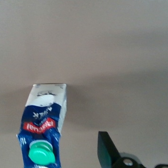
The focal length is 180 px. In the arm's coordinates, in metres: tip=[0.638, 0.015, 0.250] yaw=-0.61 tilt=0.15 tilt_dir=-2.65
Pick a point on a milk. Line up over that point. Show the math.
Milk: pixel (43, 142)
Where the gripper would land: (59, 68)
Gap right in the picture ≈ -0.013 m
Gap up in the picture ≈ -0.054 m
Picture right, in the arm's axes = (cos(yaw), sin(yaw)) = (cos(-0.61), sin(-0.61)) = (0.820, -0.573)
Picture up, in the arm's axes = (-sin(yaw), cos(yaw)) = (0.573, 0.820)
Move = gap right · picture right + gap up · picture up = -0.013 · (0.820, -0.573) + (-0.054) · (0.573, 0.820) = (-0.042, -0.037) m
Target = tip + move = (0.638, 0.015) + (-0.042, -0.037) = (0.596, -0.022) m
Distance to move = √((-0.042)² + (-0.037)²) = 0.056 m
Lined up already (within 0.02 m)? 0.056 ≥ 0.02, so no
